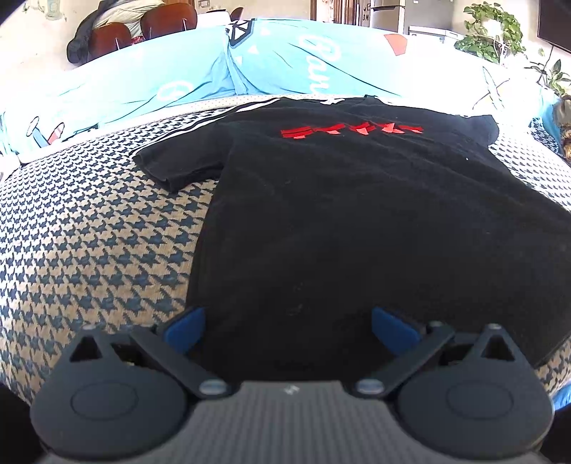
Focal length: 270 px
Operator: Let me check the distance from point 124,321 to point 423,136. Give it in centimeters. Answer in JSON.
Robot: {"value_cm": 40.4}
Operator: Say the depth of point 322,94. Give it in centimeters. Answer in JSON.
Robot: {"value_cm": 44.5}
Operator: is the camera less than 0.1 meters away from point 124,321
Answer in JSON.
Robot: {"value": false}
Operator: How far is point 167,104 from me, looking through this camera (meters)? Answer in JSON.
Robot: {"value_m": 0.427}
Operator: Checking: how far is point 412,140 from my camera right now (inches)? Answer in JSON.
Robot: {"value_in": 12.3}
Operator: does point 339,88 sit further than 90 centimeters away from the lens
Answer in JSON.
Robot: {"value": false}
